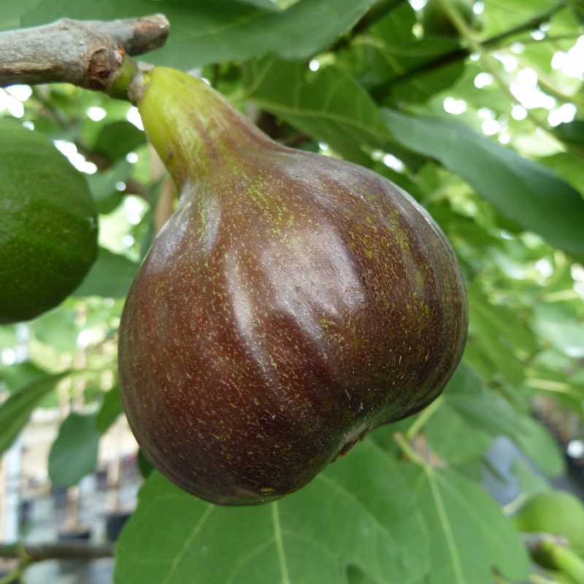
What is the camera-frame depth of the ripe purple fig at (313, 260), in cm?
8.6
